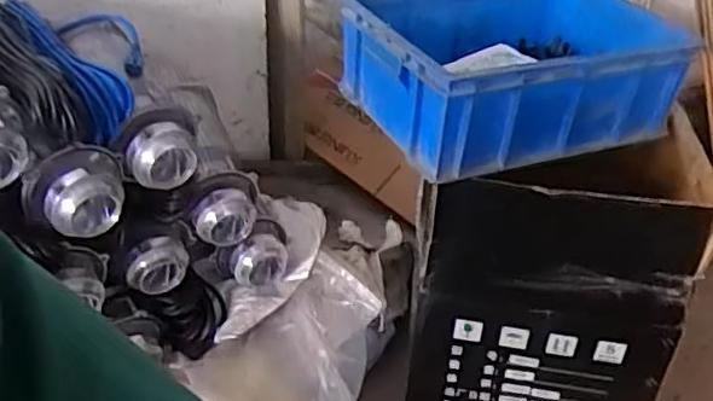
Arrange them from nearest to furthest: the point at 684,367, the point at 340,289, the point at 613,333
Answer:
the point at 613,333, the point at 340,289, the point at 684,367

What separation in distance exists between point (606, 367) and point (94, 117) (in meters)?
0.740

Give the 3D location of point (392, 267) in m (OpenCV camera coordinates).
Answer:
(0.068, 0.128, 1.339)

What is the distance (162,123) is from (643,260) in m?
0.620

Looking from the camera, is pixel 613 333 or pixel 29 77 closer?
pixel 29 77

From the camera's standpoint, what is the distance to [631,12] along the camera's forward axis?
3.440 ft

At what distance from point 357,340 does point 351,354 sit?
0.077ft

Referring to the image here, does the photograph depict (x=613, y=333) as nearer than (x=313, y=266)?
Yes

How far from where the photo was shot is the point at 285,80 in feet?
4.784

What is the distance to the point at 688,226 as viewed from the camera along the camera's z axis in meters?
0.834

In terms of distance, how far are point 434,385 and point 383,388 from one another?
13.2 centimetres

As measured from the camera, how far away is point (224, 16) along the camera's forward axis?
1.293 metres

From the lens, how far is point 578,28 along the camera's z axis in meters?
1.092

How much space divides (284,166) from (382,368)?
51.2 centimetres

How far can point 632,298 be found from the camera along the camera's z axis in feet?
2.928

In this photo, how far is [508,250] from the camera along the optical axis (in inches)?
35.14

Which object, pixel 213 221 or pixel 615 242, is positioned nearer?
pixel 615 242

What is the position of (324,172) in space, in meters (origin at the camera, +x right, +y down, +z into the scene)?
(-0.069, -0.061, 1.519)

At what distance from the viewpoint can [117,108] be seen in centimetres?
85.0

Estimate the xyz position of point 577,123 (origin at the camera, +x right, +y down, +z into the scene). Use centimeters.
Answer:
(28.8, -10.0, 91.8)

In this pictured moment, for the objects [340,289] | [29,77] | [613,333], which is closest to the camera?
[29,77]

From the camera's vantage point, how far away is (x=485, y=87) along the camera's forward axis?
0.780m

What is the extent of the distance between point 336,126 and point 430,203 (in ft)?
2.395
